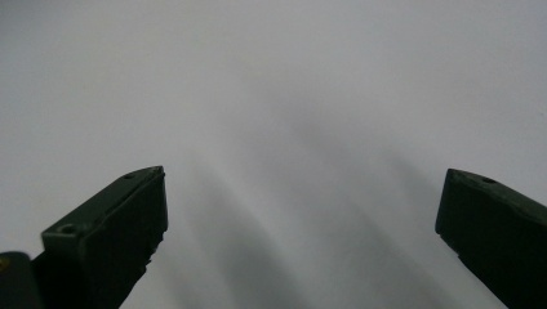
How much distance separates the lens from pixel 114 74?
0.572ft

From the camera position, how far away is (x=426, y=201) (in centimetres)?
12.0

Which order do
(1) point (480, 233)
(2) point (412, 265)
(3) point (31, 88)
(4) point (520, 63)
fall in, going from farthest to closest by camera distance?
(3) point (31, 88)
(4) point (520, 63)
(2) point (412, 265)
(1) point (480, 233)

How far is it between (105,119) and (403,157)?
0.160m

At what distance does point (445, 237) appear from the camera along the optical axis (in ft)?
0.280

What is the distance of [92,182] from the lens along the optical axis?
0.140 m

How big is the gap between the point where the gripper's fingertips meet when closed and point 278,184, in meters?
0.019

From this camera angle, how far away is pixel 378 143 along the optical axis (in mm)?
135

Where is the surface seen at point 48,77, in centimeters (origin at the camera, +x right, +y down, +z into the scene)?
(-14.4, -5.0, 17.8)

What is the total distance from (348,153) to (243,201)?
0.180 feet

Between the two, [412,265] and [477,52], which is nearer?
[412,265]

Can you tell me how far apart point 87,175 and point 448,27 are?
0.221 m

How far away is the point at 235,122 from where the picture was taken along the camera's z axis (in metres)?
0.148

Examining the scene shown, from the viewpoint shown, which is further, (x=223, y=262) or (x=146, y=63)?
(x=146, y=63)

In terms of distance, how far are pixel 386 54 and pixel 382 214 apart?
0.314 feet

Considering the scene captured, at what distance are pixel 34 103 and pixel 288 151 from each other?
15.9 cm

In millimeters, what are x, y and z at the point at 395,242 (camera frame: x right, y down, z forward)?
(50, 36, 113)

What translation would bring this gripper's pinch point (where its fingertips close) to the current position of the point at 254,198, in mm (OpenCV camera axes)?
(-17, 12, 15)

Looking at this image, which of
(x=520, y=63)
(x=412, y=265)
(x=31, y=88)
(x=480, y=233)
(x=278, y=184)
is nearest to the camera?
(x=480, y=233)

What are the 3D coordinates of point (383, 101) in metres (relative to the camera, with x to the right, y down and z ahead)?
(0.058, -0.029, 0.146)

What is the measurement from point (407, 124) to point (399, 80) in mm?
29

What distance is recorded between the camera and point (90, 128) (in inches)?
6.13

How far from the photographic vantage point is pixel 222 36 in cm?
18.1

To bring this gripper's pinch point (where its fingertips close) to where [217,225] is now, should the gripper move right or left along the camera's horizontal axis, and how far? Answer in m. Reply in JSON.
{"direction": "left", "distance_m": 0.033}

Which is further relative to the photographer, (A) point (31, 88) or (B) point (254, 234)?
(A) point (31, 88)

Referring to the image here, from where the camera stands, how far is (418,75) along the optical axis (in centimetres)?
15.3

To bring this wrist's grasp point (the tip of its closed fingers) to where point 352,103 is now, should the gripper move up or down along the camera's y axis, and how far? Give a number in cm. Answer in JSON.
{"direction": "up", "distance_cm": 3.6}
